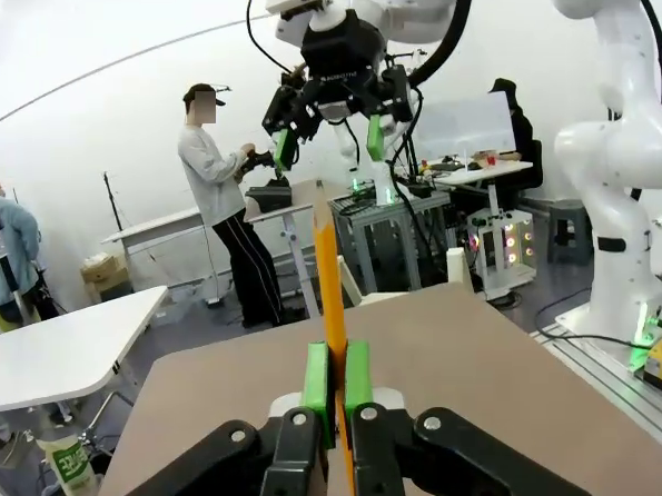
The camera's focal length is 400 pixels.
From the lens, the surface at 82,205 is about 382.0 centimeters away.
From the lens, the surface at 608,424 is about 31.6 centimeters away.
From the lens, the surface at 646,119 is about 45.5 centimeters away.
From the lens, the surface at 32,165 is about 361.9 centimeters away.
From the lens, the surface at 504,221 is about 238.7 centimeters away.
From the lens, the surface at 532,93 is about 309.5 centimeters away.
